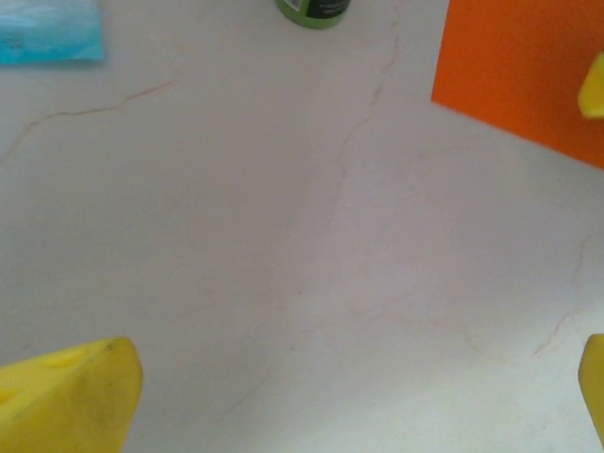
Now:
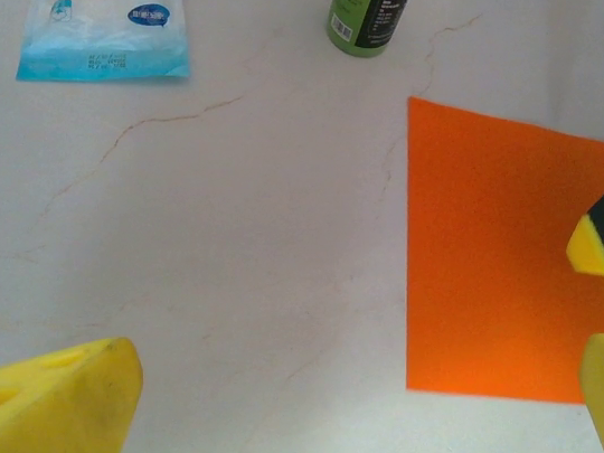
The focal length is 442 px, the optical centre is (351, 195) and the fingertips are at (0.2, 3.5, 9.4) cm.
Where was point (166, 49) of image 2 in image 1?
[73, 25]
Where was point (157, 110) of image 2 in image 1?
[66, 101]
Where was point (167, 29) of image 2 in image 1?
out of view
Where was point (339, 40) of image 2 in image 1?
[288, 9]
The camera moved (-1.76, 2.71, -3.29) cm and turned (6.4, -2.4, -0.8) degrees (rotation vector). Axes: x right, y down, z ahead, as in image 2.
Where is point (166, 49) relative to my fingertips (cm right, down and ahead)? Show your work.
Same point in image 1: (73, 25)
Lens distortion: small
With the camera's turn undone = (73, 25) rotated by (-6.4, 2.4, 0.8) degrees = (109, 79)
Disparity in x = 109 - 166 = -57 px
Pixels from centre = 109 - 351 = -242 px
Depth = (focal length * move right - pixels from centre * move ahead) / disparity = (442 * (-1.76) - (-242) * (-3.29)) / (-57) = (-777.92 - 796.18) / (-57) = -1574.1 / (-57) = 27.6 cm
Right of the camera ≈ -11.7 cm
Down from the camera ≈ -9.1 cm
From the fingertips = (right, down, depth) - fingertips = (-11.7, -9.1, 27.6) - (0.2, 3.5, 9.4) = (-11.9, -12.6, 18.2) cm
Between the fingers? no
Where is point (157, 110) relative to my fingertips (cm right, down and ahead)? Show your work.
Same point in image 1: (66, 101)
Lens distortion: small
With the camera's turn undone = (66, 101) rotated by (-6.4, 2.4, 0.8) degrees = (97, 150)
Disparity in x = 97 - 157 = -60 px
Pixels from centre = 97 - 351 = -254 px
Depth = (focal length * move right - pixels from centre * move ahead) / disparity = (442 * (-1.76) - (-254) * (-3.29)) / (-60) = (-777.92 - 835.66) / (-60) = -1613.58 / (-60) = 26.9 cm
Right of the camera = (x - centre x) * depth / focal length = (157 - 351) * 26.9 / 442 = -11.8 cm
Down from the camera = (y - centre y) * depth / focal length = (110 - 195) * 26.9 / 442 = -5.2 cm
From the fingertips = (right, down, depth) - fingertips = (-11.8, -5.2, 26.9) - (0.2, 3.5, 9.4) = (-12.0, -8.7, 17.5) cm
Between the fingers? no
